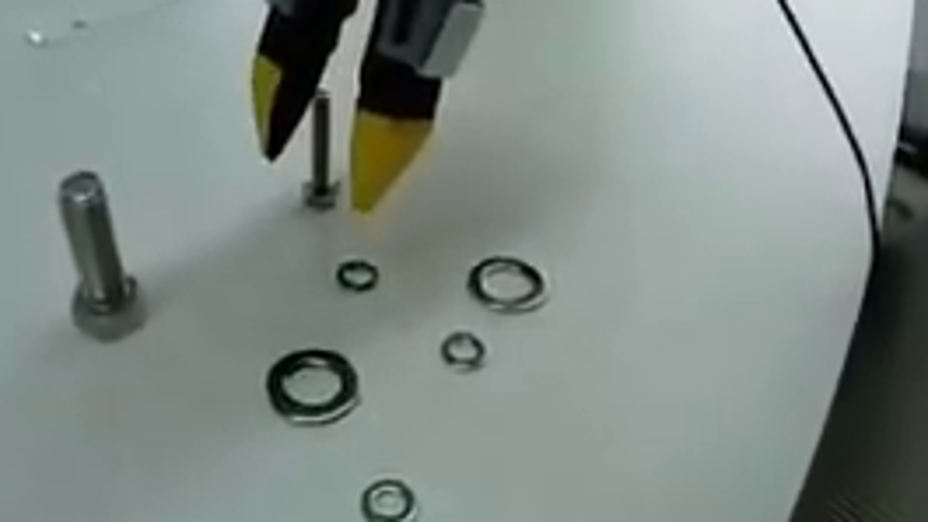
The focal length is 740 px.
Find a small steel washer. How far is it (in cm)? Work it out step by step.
Location: (302, 362)
Endpoints: (267, 388), (358, 388)
Span in the image = 358 − 267 = 91 px
Actual span ≈ 3.5 cm
Depth = focal length × actual span ÷ span in the image = 740 × 3.5 ÷ 91 = 28.5 cm
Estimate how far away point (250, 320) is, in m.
0.302
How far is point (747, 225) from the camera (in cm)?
38.5
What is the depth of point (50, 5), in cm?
58.1
